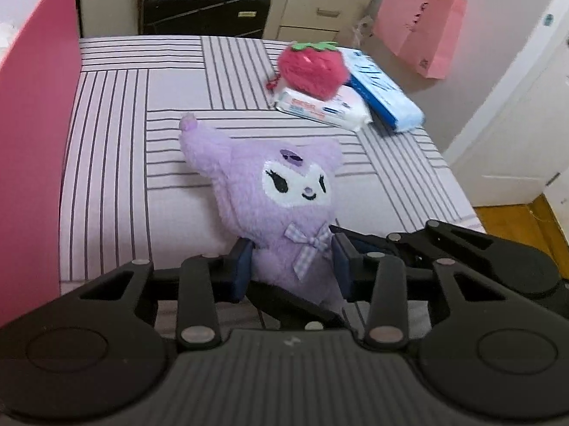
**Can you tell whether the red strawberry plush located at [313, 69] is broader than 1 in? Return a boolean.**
True

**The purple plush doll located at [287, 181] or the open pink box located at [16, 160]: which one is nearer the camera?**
open pink box

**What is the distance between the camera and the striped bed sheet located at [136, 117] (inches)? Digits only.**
9

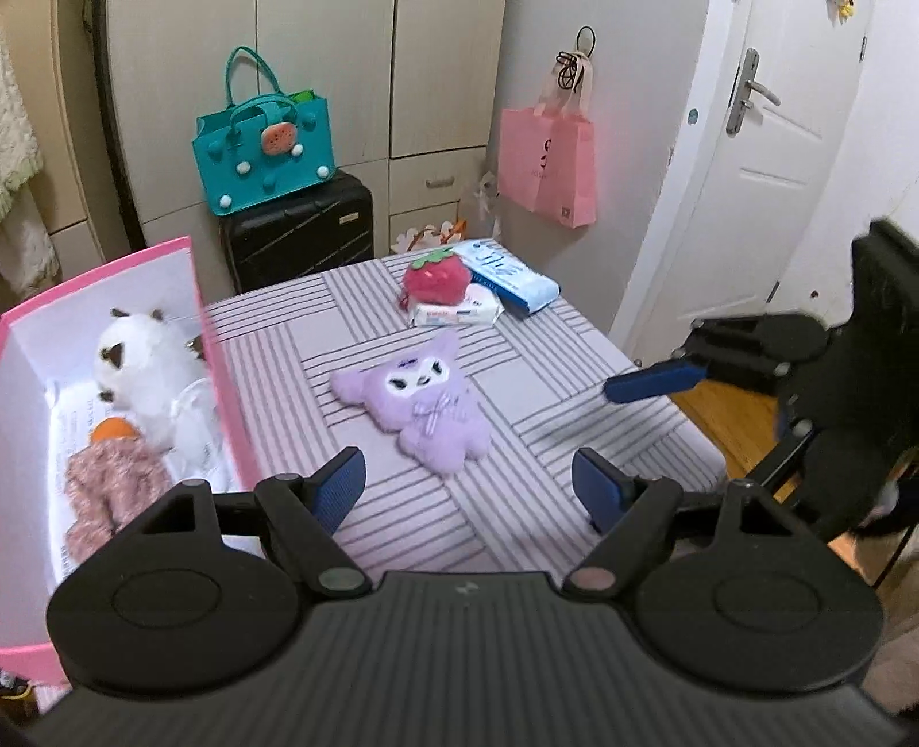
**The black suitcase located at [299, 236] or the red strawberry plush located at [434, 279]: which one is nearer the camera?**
red strawberry plush

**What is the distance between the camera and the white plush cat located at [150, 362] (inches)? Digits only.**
9

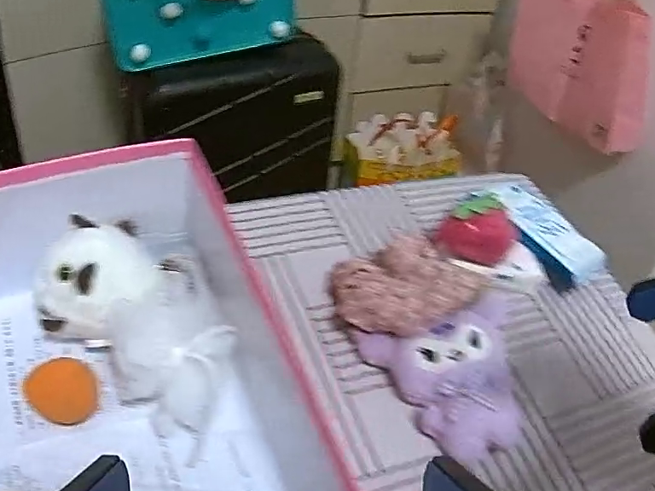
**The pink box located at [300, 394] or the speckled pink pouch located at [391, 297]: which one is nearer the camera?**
pink box

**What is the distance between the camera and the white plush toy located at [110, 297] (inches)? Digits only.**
15

